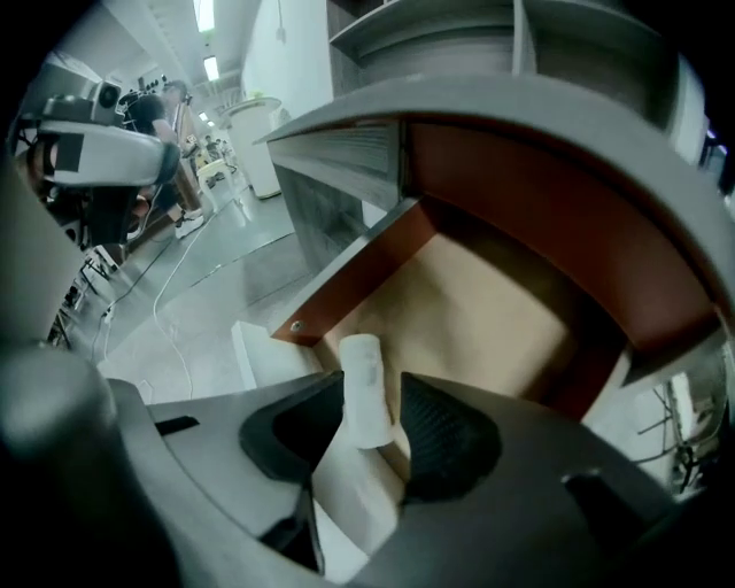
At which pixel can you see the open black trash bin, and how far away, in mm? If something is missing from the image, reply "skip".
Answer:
skip
Point to the open desk drawer, then give the depth in mm. If something is missing from the image, reply "skip".
Answer:
[368, 270], 157 millimeters
